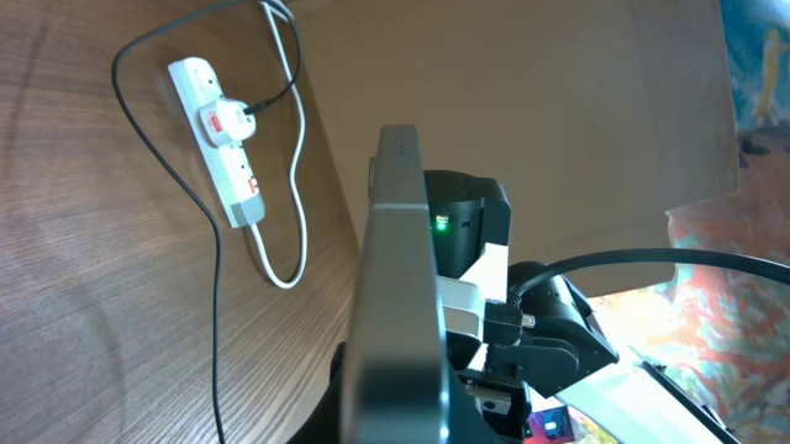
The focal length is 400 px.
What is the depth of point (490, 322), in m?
0.15
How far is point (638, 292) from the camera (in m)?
2.39
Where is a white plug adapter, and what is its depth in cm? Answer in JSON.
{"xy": [228, 125], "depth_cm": 44.1}
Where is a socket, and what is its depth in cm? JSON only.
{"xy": [193, 74], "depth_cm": 44.7}
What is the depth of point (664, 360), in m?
2.46
